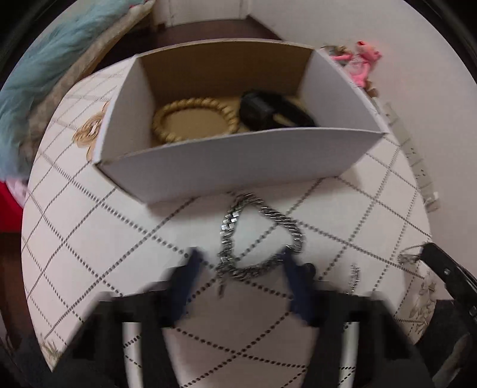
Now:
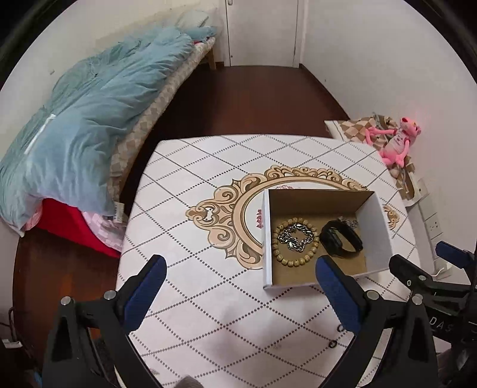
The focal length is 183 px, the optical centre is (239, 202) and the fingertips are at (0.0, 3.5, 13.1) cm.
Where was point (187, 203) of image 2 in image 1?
[75, 127]
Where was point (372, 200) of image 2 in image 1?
[313, 59]
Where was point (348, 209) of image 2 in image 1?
[284, 88]
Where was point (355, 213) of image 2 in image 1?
[296, 93]
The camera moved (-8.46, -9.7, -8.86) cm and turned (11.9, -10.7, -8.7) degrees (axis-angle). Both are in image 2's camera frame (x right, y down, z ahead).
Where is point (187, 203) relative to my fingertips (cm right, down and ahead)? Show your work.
Same point in image 1: (75, 127)
Lens distortion: too large to triangulate
Depth by eye ≈ 30.7 cm
Right of the camera ≈ -9.1 cm
Down from the camera ≈ 0.1 cm
From the fingertips = (right, down, depth) - fingertips = (-9.1, 0.1, 30.7) - (0.0, 3.5, 13.1) = (-9.1, -3.4, 17.6) cm
Would closing now pinch that exact spot? no
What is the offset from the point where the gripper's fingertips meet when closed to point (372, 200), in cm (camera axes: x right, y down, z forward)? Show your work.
Same point in image 1: (313, 59)
Lens distortion: too large to triangulate
Depth by eye ≈ 23.0 cm
Right of the camera ≈ 20.5 cm
Down from the camera ≈ -0.4 cm
From the fingertips = (right, down, depth) - fingertips = (20.5, -0.4, 23.0) - (0.0, 3.5, 13.1) = (20.5, -3.9, 9.9) cm
Would closing now pinch that exact spot? no
